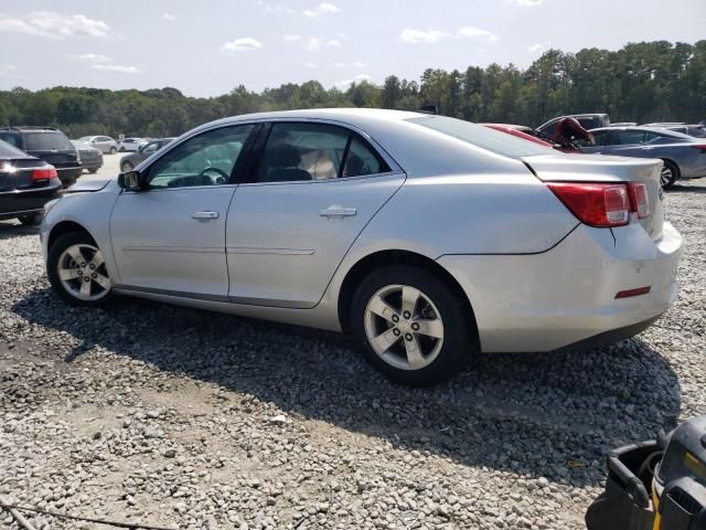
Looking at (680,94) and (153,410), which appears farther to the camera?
(680,94)

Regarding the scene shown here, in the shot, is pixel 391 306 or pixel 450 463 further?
pixel 391 306

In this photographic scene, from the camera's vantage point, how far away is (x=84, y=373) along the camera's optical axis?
361 centimetres

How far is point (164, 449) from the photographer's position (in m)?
2.77

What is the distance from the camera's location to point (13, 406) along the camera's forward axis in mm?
3244

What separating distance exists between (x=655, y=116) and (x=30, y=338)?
7211 cm

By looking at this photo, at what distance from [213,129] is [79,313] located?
6.29ft

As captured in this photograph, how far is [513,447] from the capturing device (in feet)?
8.96

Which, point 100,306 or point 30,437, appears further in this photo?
point 100,306

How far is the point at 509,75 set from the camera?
7825cm

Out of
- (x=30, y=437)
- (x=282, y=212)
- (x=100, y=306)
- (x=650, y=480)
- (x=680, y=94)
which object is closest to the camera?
(x=650, y=480)

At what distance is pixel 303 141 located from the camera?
3668 mm

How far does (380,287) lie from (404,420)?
73 centimetres

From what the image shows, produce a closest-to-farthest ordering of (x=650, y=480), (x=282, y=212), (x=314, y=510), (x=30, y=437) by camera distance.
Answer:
1. (x=650, y=480)
2. (x=314, y=510)
3. (x=30, y=437)
4. (x=282, y=212)

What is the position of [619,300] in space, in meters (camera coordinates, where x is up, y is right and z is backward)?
(-0.18, 1.31, -2.79)

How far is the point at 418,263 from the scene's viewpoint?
3145mm

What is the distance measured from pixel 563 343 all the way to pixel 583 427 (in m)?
0.43

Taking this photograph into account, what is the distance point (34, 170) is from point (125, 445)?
7391mm

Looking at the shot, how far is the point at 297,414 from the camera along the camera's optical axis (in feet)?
10.1

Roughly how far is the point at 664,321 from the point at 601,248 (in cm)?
196

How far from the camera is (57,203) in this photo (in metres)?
4.82

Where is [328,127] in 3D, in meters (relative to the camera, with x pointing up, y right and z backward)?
(0.87, -0.16, -3.58)

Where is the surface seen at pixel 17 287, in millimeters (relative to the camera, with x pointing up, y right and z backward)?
(-213, -3170, -5348)
